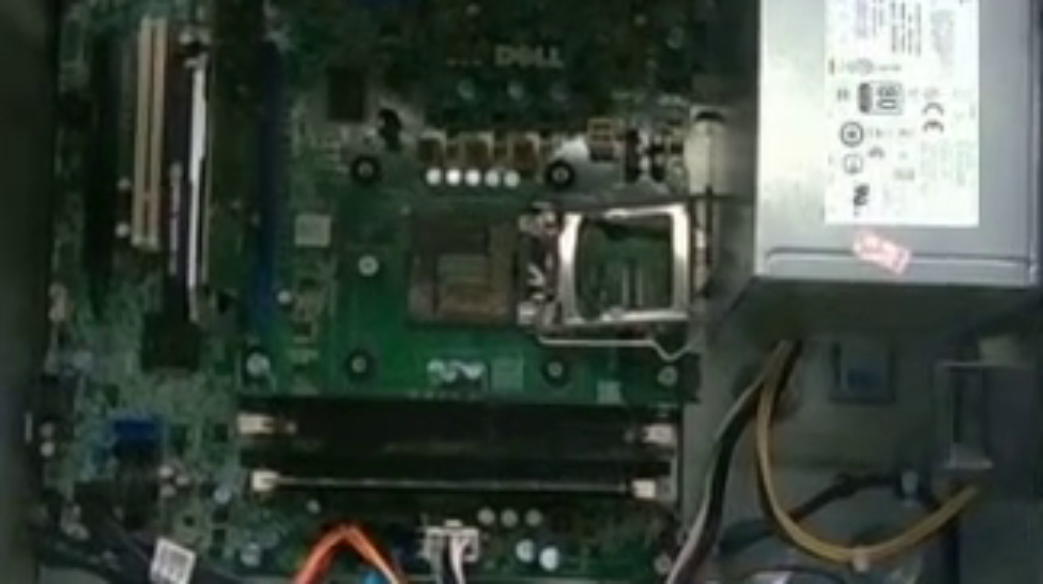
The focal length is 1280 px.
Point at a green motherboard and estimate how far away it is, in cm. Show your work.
Pixel: (370, 226)
Edge pixels: (56, 244), (690, 283)
Size in the image = sqrt((690 - 56)^2 + (283 - 244)^2) = 635 px
Actual size ≈ 24.2 cm
Depth = focal length * actual size / size in the image = 1280 * 24.2 / 635 = 48.8 cm
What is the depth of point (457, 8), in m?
0.492
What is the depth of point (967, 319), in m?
0.402
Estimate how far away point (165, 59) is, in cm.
47.5
